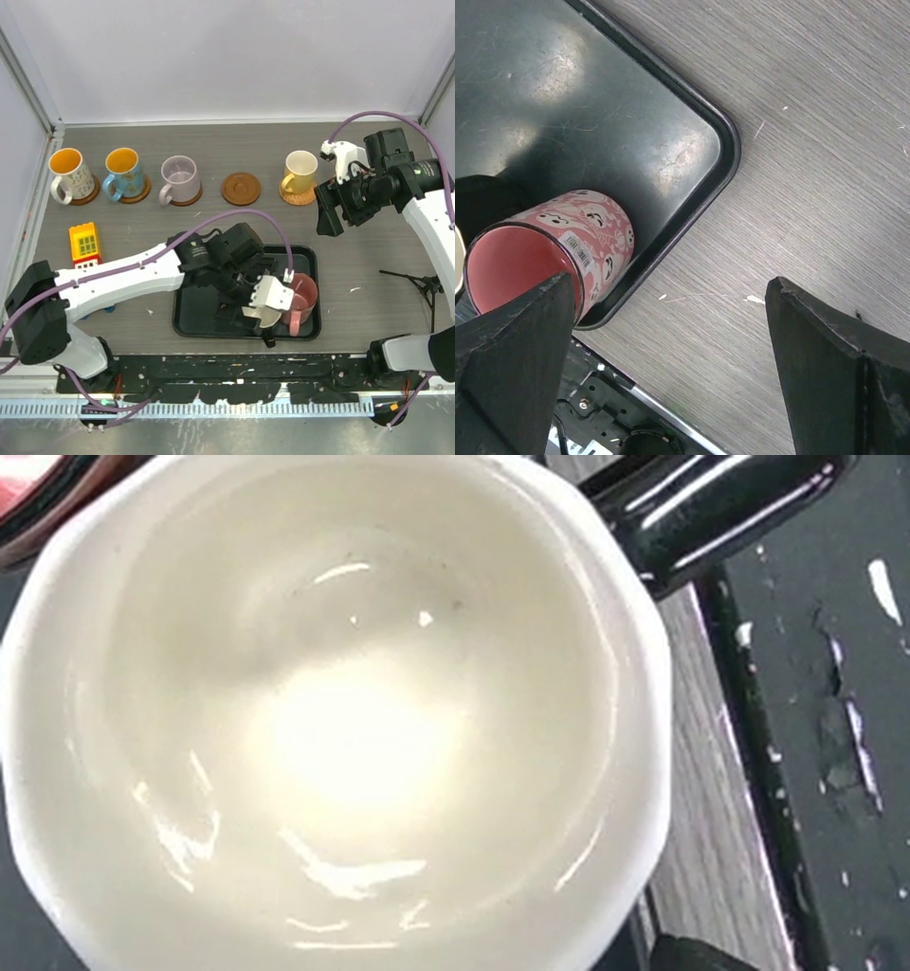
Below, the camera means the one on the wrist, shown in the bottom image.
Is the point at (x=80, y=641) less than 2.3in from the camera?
nope

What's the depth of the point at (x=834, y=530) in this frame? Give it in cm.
24.4cm

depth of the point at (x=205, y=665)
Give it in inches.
5.5in

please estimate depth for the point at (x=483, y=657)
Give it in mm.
138mm

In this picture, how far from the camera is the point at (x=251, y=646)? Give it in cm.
13.9cm

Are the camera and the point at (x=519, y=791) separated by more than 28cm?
nope

